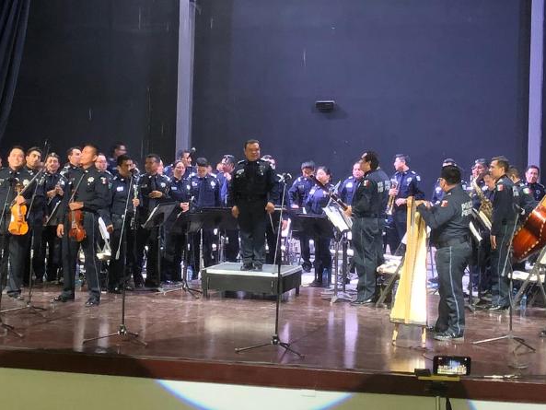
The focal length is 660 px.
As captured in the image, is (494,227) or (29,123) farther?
(29,123)

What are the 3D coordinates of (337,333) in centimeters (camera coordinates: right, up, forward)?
(63, -127, 654)

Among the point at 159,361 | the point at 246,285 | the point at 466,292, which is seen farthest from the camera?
the point at 466,292

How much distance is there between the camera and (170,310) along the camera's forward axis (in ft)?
24.8

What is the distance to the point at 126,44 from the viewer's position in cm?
1358

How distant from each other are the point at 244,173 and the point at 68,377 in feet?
12.5

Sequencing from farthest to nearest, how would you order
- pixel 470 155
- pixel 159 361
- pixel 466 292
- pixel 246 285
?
pixel 470 155
pixel 466 292
pixel 246 285
pixel 159 361

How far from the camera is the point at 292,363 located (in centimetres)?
513

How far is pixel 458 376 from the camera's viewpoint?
4.49 meters

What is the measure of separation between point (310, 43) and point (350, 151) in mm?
2312

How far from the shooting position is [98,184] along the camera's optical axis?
7745 millimetres

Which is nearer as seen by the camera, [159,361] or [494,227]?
[159,361]

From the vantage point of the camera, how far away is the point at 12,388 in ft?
16.9

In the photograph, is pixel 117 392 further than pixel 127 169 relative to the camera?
No

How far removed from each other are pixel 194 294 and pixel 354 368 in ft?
13.2

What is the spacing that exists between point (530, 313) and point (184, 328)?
172 inches

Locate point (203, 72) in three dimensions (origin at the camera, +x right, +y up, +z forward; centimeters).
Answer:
(-144, 276, 1374)

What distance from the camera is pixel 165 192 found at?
9255 mm

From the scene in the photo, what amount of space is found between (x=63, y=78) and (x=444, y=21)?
304 inches

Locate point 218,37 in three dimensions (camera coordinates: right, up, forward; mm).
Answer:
(-1127, 3472, 13679)

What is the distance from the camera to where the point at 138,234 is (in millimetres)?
9221

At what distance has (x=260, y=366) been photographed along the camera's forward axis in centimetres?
497

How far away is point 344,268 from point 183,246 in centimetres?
239
